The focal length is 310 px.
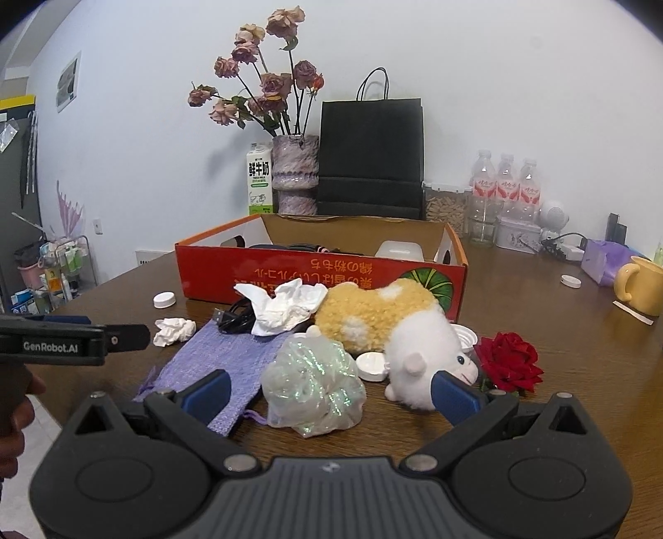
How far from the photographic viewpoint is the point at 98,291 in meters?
0.405

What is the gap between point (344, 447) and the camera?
0.570 ft

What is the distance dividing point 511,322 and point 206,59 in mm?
1199

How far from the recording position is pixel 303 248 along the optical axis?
0.522 meters

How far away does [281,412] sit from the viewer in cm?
17.1

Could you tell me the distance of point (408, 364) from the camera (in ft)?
0.602

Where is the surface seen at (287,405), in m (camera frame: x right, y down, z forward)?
(-0.026, 0.062, 0.169)

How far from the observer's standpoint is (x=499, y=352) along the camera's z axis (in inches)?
8.26

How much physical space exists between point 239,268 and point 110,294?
10.29 inches

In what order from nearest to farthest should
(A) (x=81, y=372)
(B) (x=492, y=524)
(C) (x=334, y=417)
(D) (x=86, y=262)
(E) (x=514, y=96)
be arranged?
1. (B) (x=492, y=524)
2. (C) (x=334, y=417)
3. (A) (x=81, y=372)
4. (E) (x=514, y=96)
5. (D) (x=86, y=262)

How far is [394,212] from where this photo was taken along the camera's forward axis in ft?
2.300

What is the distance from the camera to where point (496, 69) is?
0.551 m

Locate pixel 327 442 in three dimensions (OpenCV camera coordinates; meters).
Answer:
(-0.003, 0.089, 0.178)

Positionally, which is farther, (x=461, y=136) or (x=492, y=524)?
(x=461, y=136)

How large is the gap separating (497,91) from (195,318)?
2.777 feet

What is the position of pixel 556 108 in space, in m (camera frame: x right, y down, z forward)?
(0.587, -0.501, 0.530)

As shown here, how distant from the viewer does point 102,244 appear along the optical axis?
1.359 metres

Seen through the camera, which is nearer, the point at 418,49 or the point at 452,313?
the point at 452,313

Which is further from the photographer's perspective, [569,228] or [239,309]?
[569,228]

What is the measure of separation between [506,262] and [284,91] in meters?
0.616

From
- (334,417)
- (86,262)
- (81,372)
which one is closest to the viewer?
(334,417)

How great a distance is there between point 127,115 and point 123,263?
0.757m

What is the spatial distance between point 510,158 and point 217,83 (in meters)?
0.948
